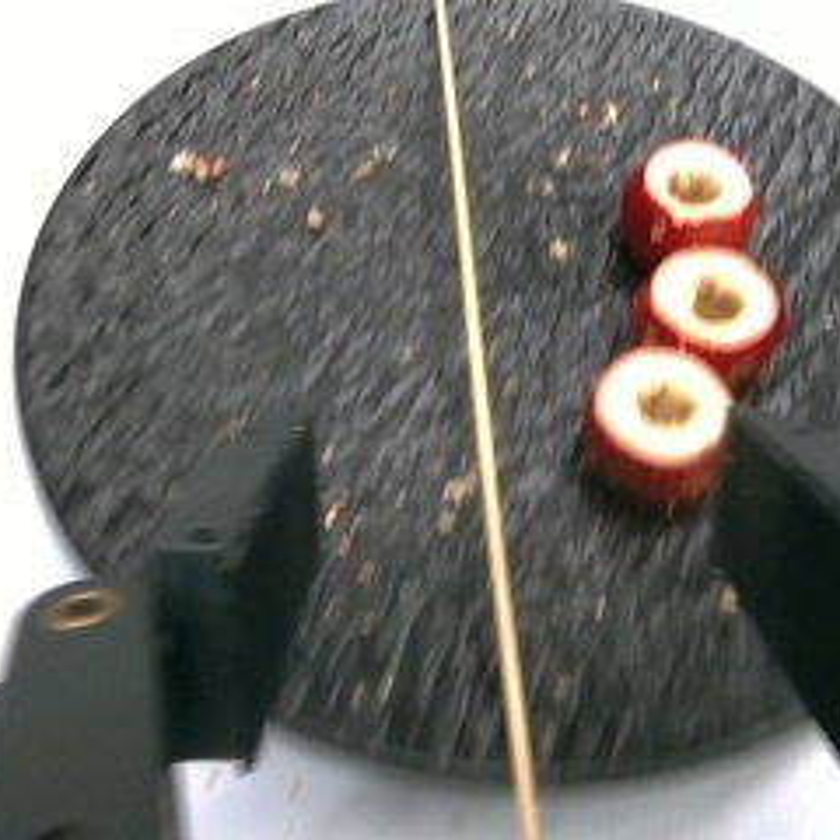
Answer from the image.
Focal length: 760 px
Say the black plate at x=208, y=313 is blown leftward. Does it drift toward the edge or the middle of the image? Answer in JSON.
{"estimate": "the edge"}
Should a centred tool travel away from or towards the right side of the frame to grab the black plate at x=208, y=313? Answer in JSON.
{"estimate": "away from"}
